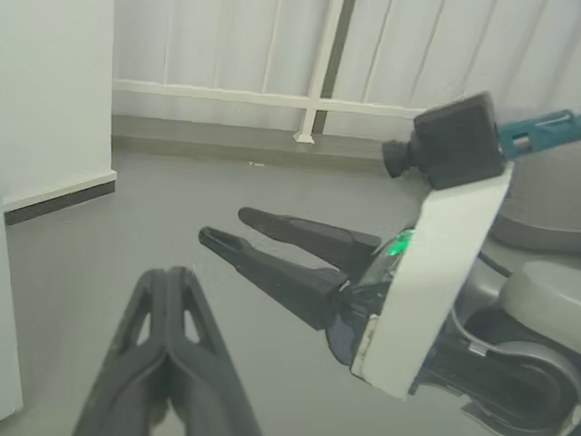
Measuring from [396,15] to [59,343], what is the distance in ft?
5.67

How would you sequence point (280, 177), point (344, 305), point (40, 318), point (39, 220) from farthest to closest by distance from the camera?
point (280, 177) > point (39, 220) > point (40, 318) > point (344, 305)

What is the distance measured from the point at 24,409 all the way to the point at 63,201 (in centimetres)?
73.3

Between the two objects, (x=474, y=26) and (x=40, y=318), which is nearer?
(x=40, y=318)

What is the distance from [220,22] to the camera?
1.88 meters

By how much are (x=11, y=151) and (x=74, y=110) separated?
215 mm

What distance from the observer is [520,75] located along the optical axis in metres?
2.12

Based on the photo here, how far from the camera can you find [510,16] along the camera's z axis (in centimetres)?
200.3

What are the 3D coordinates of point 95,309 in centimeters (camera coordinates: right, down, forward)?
(-42.1, 19.9, 94.4)

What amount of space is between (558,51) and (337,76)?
33.57 inches

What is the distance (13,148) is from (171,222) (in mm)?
481

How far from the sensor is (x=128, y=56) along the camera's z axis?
1.87m

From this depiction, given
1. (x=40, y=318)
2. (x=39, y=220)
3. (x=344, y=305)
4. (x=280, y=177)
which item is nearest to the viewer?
(x=344, y=305)

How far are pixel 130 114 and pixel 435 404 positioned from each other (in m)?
1.64

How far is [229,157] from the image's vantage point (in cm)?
192.7

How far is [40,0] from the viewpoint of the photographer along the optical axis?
3.354 feet

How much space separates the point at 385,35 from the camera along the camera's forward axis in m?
1.98

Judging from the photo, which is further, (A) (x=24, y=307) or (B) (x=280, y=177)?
(B) (x=280, y=177)

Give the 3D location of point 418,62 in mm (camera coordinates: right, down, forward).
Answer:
(495, -619, 2055)

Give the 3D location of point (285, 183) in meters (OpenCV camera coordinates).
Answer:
(-0.027, -0.125, 1.782)

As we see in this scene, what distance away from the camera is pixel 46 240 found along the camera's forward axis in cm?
112.0

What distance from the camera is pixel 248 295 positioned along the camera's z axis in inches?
43.90

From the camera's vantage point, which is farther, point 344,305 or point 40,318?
point 40,318
